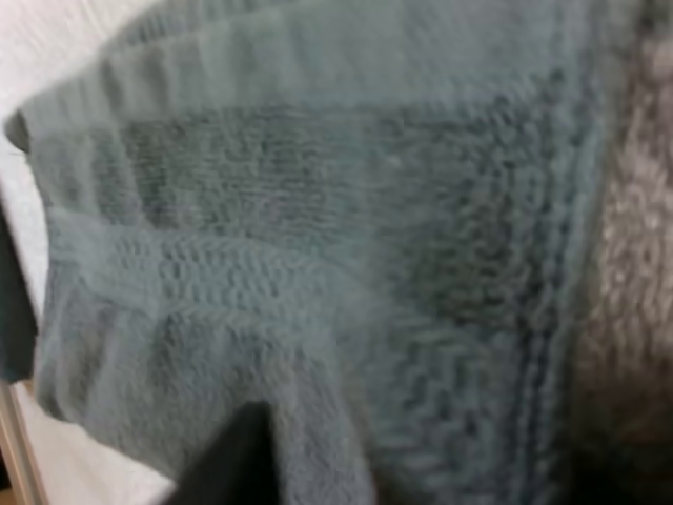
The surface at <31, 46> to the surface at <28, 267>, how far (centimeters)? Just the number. 15.6
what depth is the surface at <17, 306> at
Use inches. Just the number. 15.6
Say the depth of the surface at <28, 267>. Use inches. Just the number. 14.3
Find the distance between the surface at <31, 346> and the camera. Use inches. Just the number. 15.8
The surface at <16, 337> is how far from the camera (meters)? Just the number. 0.396
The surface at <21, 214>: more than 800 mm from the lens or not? Nope
